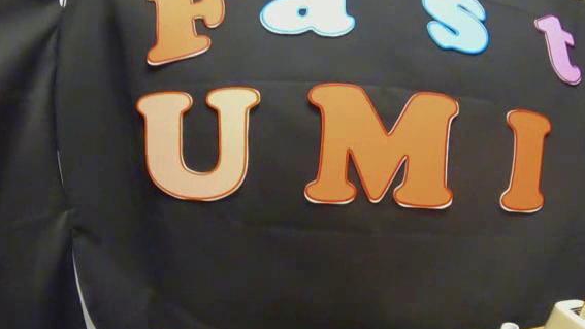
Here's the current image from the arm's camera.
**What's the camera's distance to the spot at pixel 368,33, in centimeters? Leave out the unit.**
71.5

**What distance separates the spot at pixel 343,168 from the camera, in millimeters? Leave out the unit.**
714

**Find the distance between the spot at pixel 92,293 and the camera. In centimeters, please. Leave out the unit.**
77.4

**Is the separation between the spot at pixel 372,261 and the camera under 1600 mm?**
yes

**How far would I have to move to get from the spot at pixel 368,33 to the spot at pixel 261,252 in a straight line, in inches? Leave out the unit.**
25.2

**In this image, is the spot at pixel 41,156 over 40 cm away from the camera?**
yes

